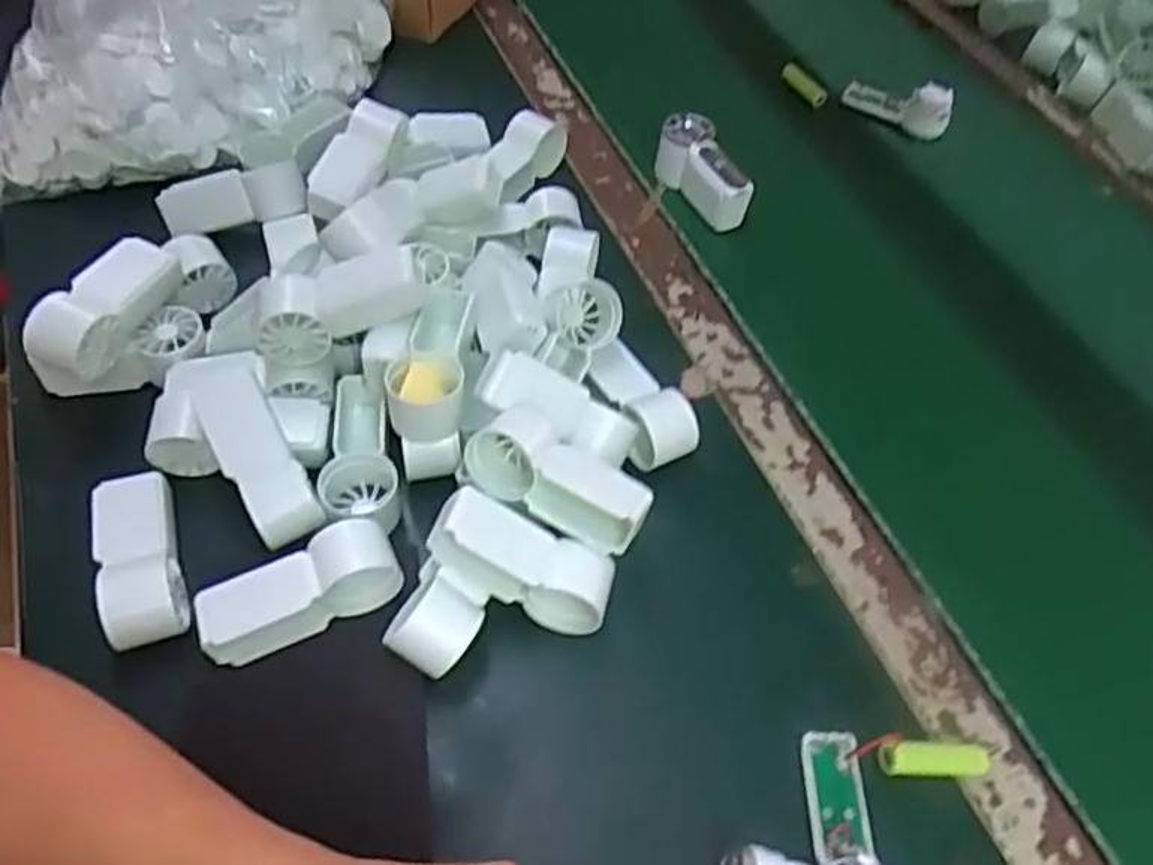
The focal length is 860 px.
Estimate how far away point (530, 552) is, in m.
0.410
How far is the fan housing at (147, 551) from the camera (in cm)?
43.7
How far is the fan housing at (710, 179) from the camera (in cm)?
66.2
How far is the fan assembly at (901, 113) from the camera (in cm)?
76.8
